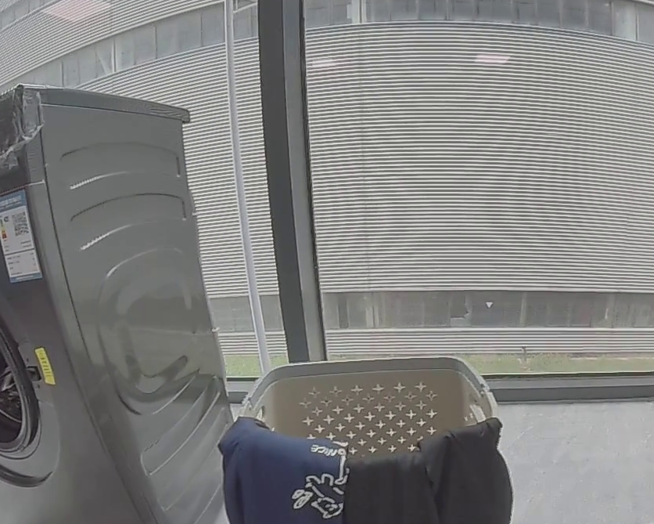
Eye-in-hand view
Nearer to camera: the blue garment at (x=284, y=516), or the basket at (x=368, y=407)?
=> blue garment
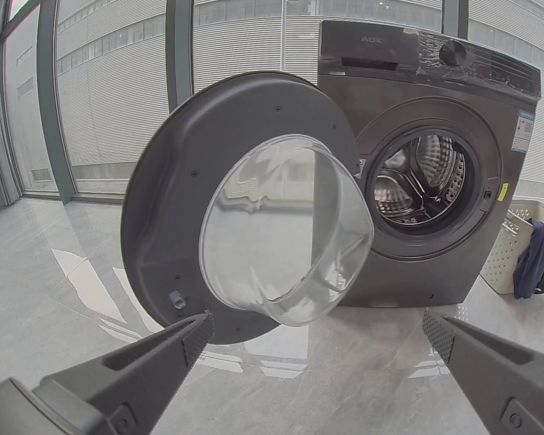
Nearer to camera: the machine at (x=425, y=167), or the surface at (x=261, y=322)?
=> surface at (x=261, y=322)
